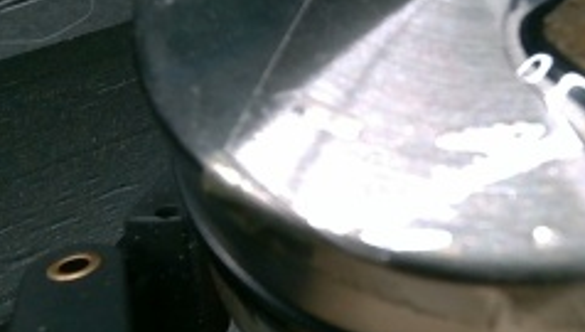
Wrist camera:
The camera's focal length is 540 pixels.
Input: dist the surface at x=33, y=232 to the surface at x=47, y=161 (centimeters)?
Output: Around 5.7 cm, point to point.
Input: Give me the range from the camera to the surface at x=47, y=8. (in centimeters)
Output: Around 175.1 cm.
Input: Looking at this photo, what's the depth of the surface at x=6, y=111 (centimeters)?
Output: That's 42.9 cm.
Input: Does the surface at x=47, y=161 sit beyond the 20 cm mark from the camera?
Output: Yep.
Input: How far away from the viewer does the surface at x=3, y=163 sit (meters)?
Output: Roughly 0.399 m from the viewpoint.
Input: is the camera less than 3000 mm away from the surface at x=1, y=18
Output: Yep.
